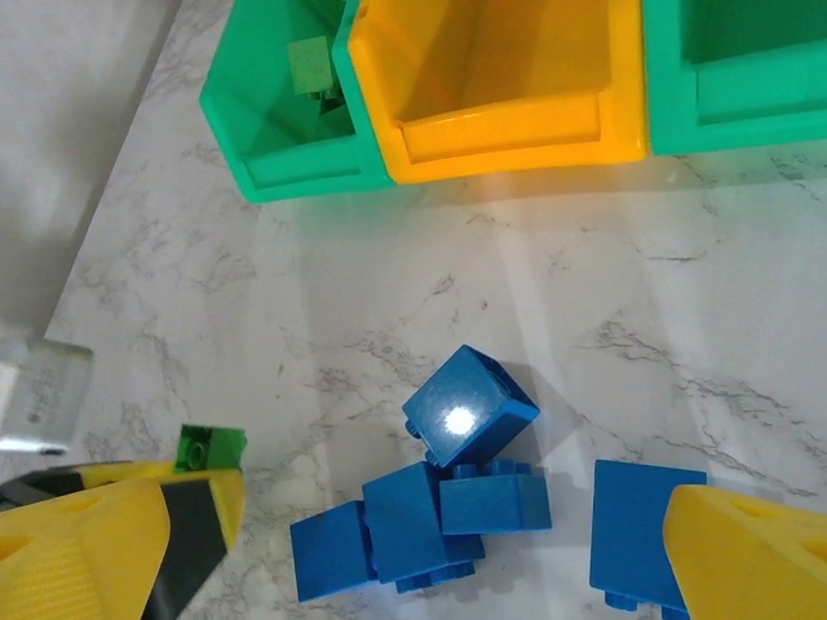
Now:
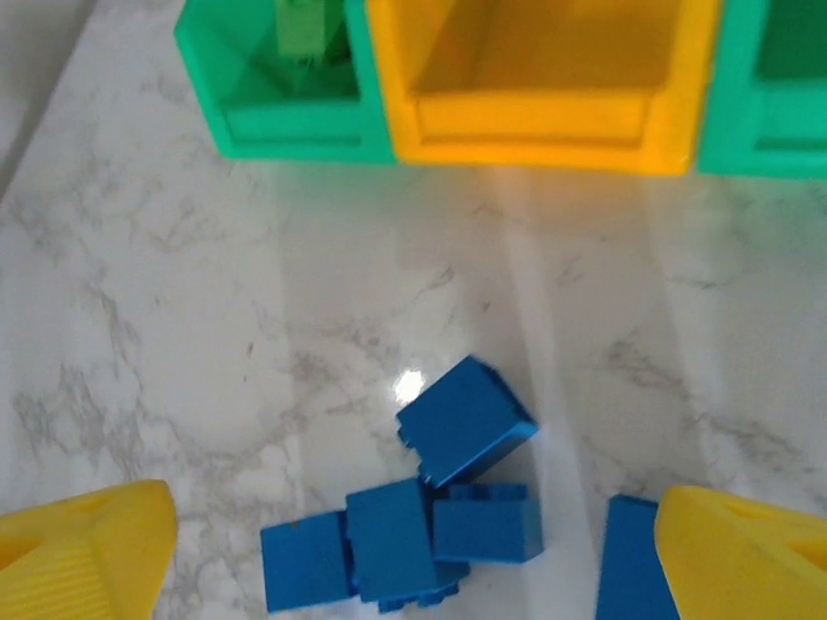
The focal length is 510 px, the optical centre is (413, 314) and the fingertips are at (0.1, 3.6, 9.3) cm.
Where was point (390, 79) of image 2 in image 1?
[378, 111]
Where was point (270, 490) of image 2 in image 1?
[303, 496]
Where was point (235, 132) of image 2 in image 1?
[256, 178]
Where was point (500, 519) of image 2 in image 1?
[500, 492]
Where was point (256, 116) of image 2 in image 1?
[272, 162]
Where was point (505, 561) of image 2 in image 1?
[509, 530]
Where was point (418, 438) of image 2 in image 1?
[422, 426]
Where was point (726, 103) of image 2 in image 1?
[664, 89]
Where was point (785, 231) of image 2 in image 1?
[751, 200]
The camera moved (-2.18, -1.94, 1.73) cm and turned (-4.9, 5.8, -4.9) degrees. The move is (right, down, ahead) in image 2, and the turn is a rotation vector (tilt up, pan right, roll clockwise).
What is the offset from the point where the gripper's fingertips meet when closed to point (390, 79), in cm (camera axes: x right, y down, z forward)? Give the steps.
Same point in image 1: (378, 111)
Lens distortion: small
Without the rotation = (378, 111) rotated by (4.9, -5.8, 4.9) degrees = (344, 51)
Parallax in x = 344 - 390 = -46 px
Pixels from centre = 344 - 413 = -69 px
Depth = (focal length * move right - pixels from centre * move ahead) / parallax = (510 * (-2.18) - (-69) * 1.73) / (-46) = (-1111.8 - (-119.37)) / (-46) = -992.43 / (-46) = 21.6 cm
Right of the camera = (x - centre x) * depth / focal length = (390 - 413) * 21.6 / 510 = -1.0 cm
Down from the camera = (y - centre y) * depth / focal length = (79 - 314) * 21.6 / 510 = -10.0 cm
From the fingertips = (right, down, depth) - fingertips = (-1.0, -10.0, 21.6) - (0.1, 3.6, 9.3) = (-1.1, -13.6, 12.3) cm
Between the fingers? no
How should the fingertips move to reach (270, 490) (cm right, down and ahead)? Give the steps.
Same point in image 1: (303, 496)
Lens distortion: small
Without the rotation = (303, 496) rotated by (4.9, -5.8, 4.9) degrees = (238, 440)
Parallax in y = 440 - 490 = -50 px
Pixels from centre = 440 - 314 = 126 px
Depth = (focal length * move down - pixels from centre * move ahead) / parallax = (510 * (-1.94) - 126 * 1.73) / (-50) = (-989.4 - 217.98) / (-50) = -1207.38 / (-50) = 24.1 cm
Right of the camera = (x - centre x) * depth / focal length = (270 - 413) * 24.1 / 510 = -6.8 cm
Down from the camera = (y - centre y) * depth / focal length = (490 - 314) * 24.1 / 510 = 8.3 cm
From the fingertips = (right, down, depth) - fingertips = (-6.8, 8.3, 24.1) - (0.1, 3.6, 9.3) = (-6.9, 4.7, 14.8) cm
Between the fingers? no
